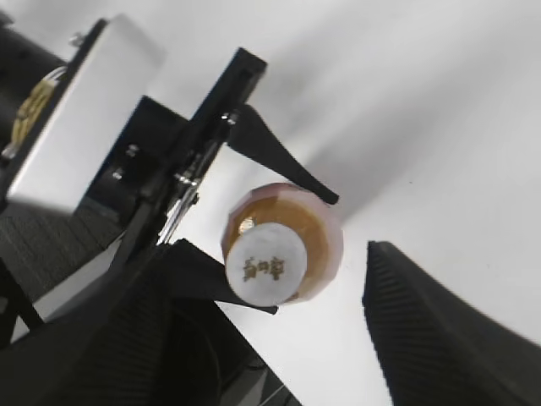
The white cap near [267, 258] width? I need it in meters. approx. 0.029m
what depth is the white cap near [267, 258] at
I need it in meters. approx. 0.156m
